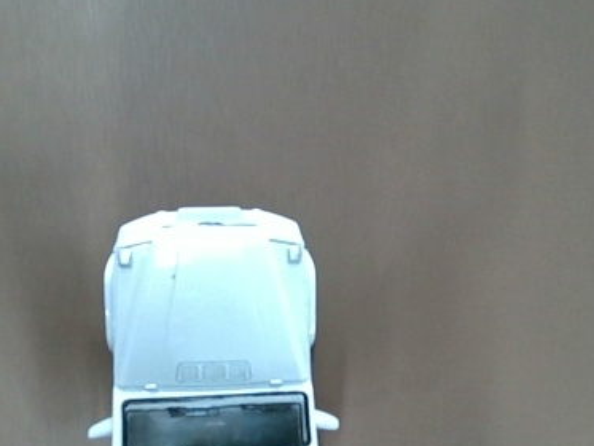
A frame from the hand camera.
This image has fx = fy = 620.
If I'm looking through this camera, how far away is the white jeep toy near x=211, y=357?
13.1 centimeters
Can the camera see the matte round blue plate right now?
no
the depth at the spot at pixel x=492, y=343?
18.4 centimeters
